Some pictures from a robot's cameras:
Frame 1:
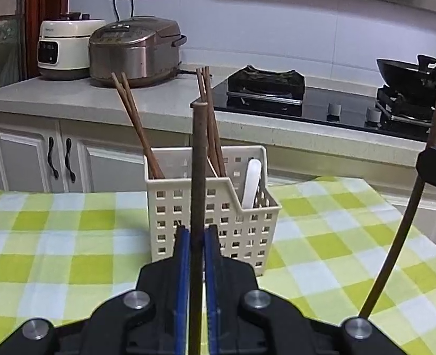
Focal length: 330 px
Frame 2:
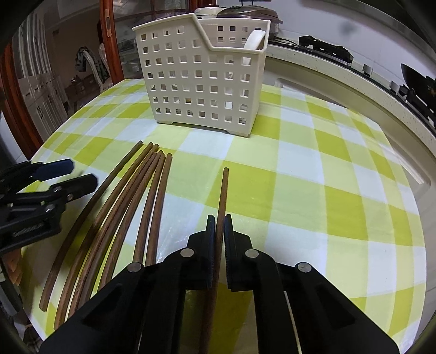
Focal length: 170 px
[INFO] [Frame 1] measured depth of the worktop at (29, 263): 378 millimetres
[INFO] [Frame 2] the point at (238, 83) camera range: 151 millimetres
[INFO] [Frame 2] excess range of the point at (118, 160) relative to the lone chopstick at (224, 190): 29 millimetres
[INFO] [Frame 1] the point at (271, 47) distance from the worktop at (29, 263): 1082 millimetres
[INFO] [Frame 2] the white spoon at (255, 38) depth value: 144 millimetres
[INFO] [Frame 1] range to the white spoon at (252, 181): 399 millimetres
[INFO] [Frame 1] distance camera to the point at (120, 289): 366 millimetres
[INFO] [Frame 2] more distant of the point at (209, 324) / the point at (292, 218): the point at (292, 218)
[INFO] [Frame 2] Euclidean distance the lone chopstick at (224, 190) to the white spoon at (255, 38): 183 millimetres
